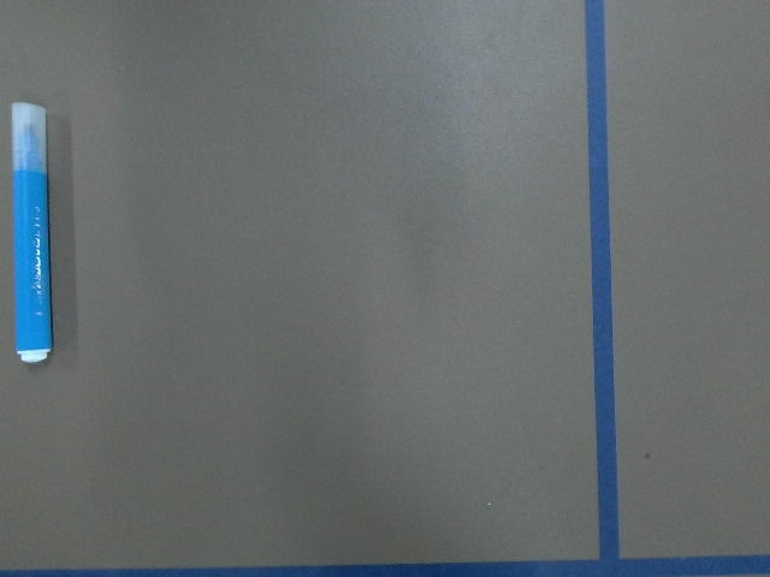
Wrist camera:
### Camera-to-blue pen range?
about 28.7 centimetres

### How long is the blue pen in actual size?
about 13.4 centimetres

